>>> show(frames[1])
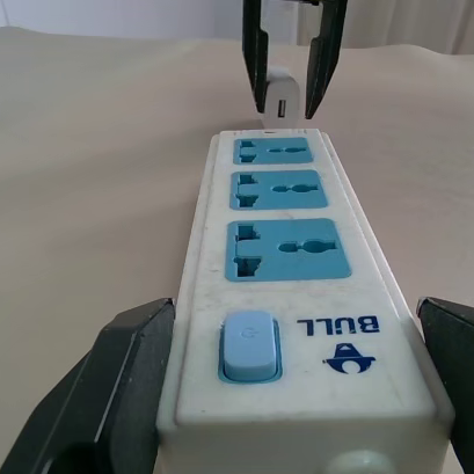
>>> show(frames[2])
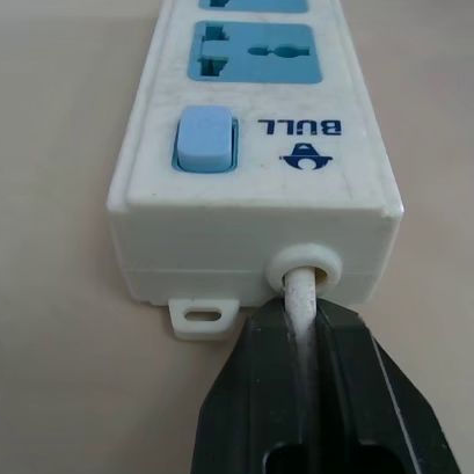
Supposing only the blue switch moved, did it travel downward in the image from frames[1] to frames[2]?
no

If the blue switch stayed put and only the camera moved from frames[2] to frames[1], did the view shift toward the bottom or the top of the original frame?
the top

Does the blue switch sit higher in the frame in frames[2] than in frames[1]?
yes

